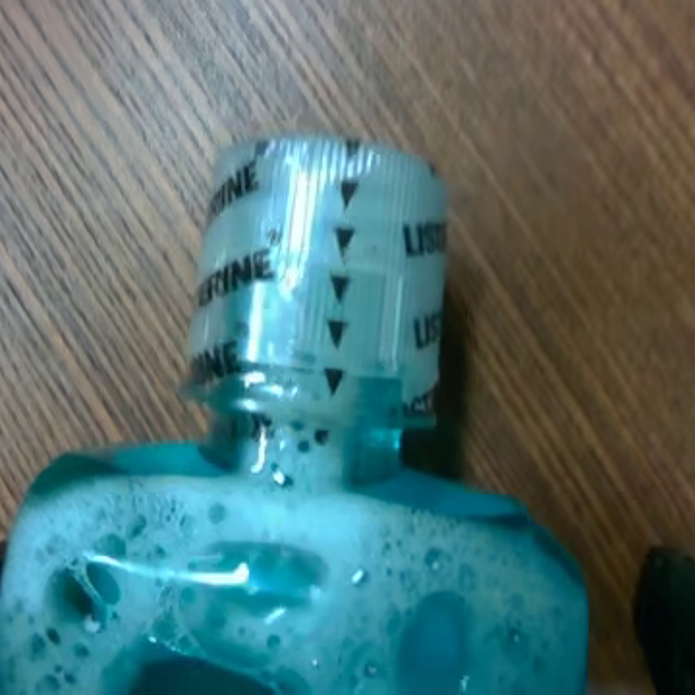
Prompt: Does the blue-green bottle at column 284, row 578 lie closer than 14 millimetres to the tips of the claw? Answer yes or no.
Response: no

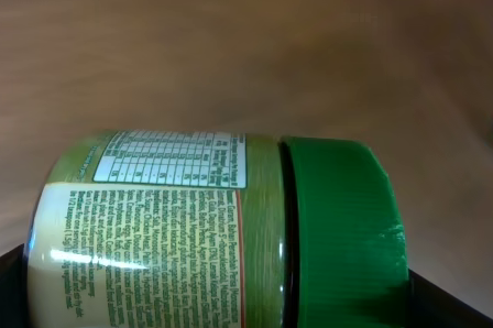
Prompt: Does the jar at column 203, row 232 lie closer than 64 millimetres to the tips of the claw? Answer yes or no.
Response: yes

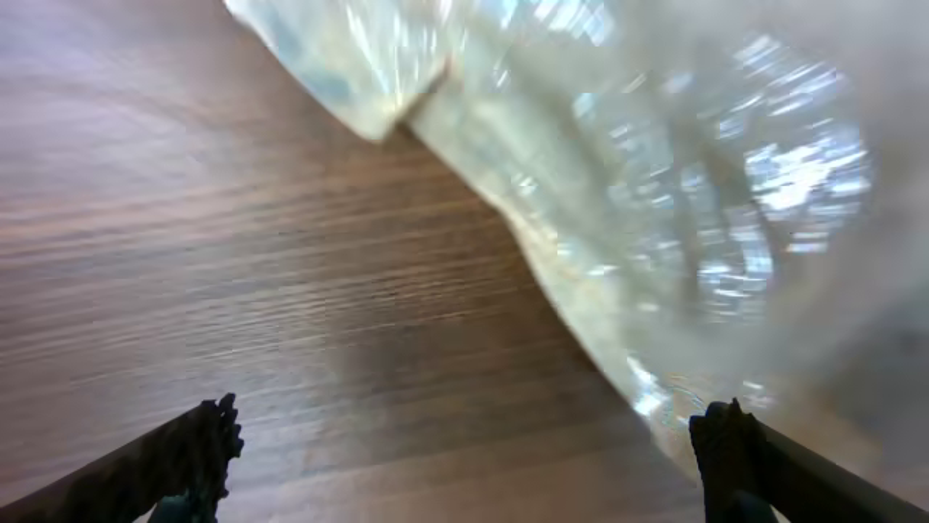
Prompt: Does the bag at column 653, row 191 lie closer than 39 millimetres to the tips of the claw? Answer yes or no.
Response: no

